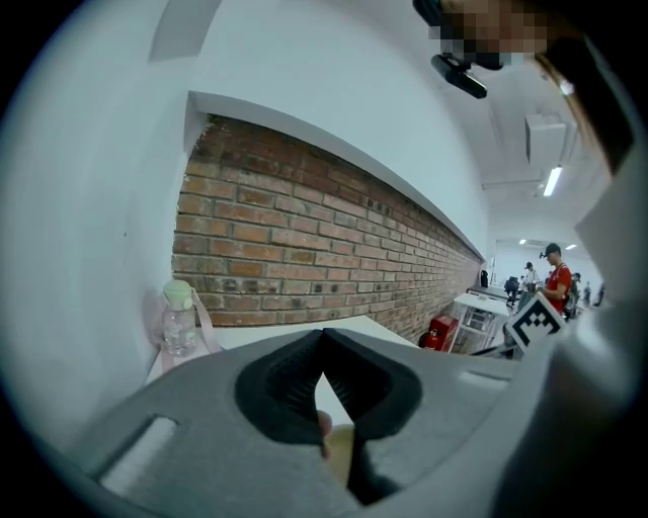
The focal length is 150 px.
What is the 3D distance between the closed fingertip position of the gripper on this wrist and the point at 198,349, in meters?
0.43

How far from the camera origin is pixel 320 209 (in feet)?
1.87

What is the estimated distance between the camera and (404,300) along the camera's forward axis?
95.2cm

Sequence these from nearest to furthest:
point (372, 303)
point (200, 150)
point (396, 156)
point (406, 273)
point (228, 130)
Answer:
point (200, 150)
point (228, 130)
point (396, 156)
point (372, 303)
point (406, 273)

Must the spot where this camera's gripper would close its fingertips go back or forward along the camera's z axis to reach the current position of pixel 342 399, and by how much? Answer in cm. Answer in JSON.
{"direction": "back", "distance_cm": 2.7}

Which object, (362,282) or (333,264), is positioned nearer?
(333,264)

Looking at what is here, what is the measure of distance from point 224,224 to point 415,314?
1.36 metres

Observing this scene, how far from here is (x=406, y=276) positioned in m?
0.93

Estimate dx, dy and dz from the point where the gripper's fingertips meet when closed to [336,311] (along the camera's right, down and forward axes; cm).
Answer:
(5.2, 19.0, 55.5)

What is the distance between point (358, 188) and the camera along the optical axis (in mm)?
649

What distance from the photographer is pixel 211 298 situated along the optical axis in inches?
16.24

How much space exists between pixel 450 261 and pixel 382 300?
1.23 m

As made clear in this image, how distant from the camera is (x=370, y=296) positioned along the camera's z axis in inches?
30.06

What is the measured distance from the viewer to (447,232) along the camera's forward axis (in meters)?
1.27

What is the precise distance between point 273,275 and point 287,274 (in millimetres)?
47

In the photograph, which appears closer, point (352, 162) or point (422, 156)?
point (352, 162)

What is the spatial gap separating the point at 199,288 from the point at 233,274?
0.12 meters

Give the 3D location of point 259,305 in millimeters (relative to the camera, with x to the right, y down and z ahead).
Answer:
(-221, 166, 495)

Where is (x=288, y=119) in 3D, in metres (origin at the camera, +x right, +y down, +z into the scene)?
(-0.099, -0.388, 0.338)

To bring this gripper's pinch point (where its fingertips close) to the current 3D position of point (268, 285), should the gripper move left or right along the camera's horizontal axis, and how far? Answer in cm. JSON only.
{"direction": "left", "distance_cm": 19.6}

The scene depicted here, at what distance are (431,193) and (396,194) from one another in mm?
205

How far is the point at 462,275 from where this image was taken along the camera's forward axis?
1836 millimetres

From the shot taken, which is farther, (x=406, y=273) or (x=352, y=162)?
(x=406, y=273)

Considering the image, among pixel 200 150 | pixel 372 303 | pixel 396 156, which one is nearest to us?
pixel 200 150

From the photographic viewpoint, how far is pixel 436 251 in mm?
1158

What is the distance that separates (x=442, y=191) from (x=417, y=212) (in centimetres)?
22.3

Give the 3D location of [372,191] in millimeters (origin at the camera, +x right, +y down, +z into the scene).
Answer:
(237, -321, 691)
